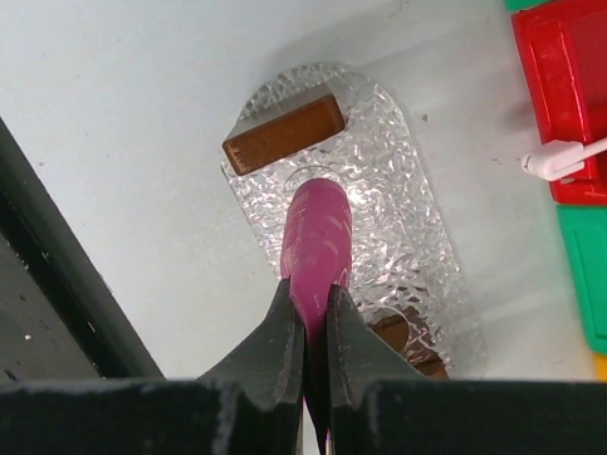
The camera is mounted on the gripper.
Q1. how far away is the surface at (x=113, y=309) from the camera in this shot
A1. About 36.4 cm

Q2. At what distance from the camera does the surface at (x=568, y=101) appear?
A2. About 27.1 cm

Q3. What depth does the camera see the surface at (x=153, y=294) at?
A3. About 35.7 cm

Q4. Guess how far the surface at (x=485, y=162) is from the lens.
A4. About 32.7 cm

Q5. What's the straight distance from the surface at (x=125, y=0) over to the surface at (x=113, y=309)?
A5. About 21.0 cm

